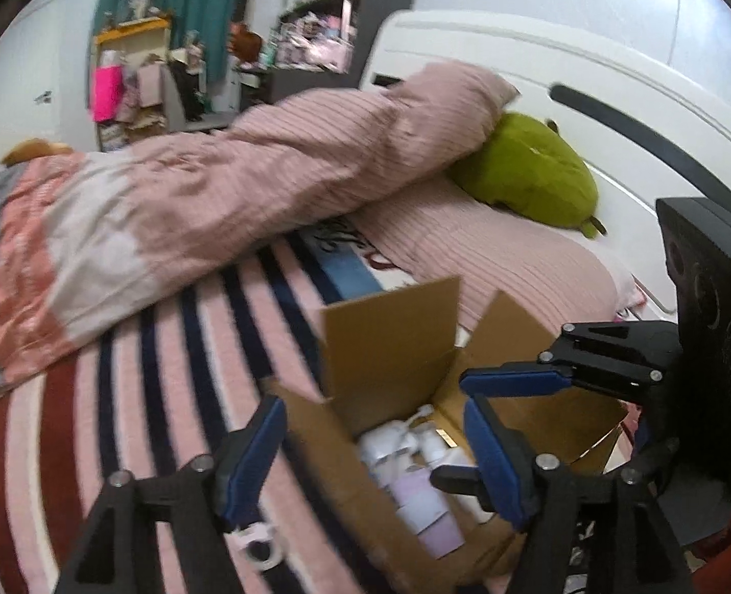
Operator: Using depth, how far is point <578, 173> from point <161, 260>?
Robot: 724 mm.
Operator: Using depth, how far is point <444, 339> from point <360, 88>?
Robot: 1343 mm.
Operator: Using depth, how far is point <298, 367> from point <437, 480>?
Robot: 256 mm.
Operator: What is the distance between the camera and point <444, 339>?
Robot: 260 mm.
